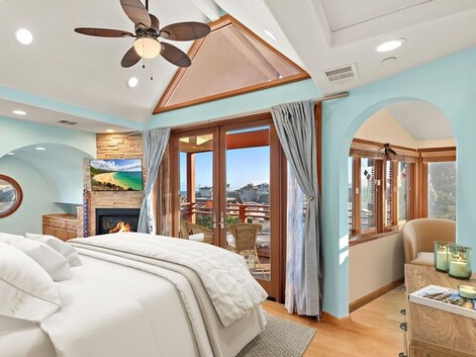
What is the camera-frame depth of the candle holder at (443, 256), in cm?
160.6
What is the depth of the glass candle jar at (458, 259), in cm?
147.5
